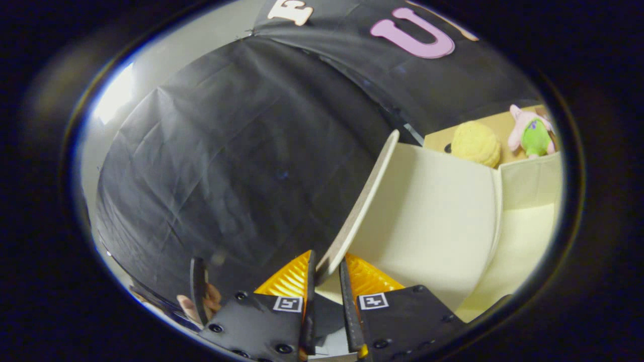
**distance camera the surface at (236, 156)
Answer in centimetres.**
Roughly 47 centimetres from the viewpoint.

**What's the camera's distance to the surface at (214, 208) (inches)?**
Around 17 inches.

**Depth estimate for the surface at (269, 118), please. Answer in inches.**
The depth is 20 inches.

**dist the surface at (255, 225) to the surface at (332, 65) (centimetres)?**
They're about 88 centimetres apart.

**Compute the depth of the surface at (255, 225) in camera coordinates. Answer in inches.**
I'd estimate 19 inches.

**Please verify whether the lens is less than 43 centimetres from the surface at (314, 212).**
No

